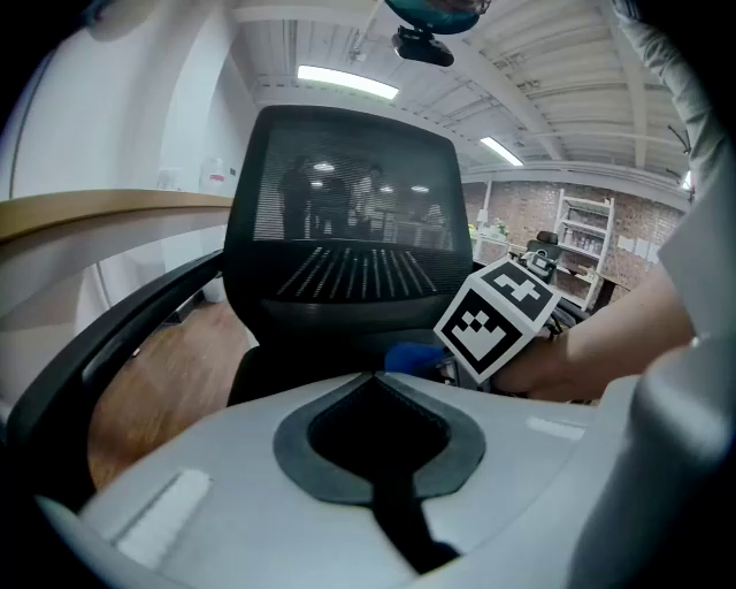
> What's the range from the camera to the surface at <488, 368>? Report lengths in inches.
Roughly 4.3 in
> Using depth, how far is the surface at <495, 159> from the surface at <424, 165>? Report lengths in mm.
Roughly 5504 mm
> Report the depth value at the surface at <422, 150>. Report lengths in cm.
Roughly 34.1 cm
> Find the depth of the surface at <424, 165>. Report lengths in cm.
Roughly 34.0 cm
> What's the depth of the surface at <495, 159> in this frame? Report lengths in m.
Roughly 3.351 m
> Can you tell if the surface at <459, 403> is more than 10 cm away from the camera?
No
